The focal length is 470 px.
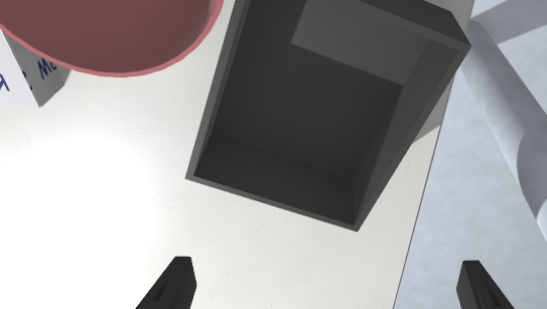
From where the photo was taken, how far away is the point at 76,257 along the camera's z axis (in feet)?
1.552

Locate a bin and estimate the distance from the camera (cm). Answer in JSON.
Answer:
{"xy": [320, 86], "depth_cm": 33.1}

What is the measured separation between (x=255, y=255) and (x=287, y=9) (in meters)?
0.239

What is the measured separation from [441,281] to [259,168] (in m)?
1.449

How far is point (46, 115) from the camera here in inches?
14.86

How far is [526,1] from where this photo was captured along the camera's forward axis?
102.1 cm

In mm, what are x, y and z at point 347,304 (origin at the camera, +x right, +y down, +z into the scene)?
(76, 154, 474)

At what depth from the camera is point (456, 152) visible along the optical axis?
1280 millimetres

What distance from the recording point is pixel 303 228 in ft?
1.374

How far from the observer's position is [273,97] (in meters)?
0.341

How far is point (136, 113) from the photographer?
0.367m

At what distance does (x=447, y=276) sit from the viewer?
1.576m

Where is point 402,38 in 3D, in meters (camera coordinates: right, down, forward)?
(0.086, -0.077, 0.303)

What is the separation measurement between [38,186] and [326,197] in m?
0.252
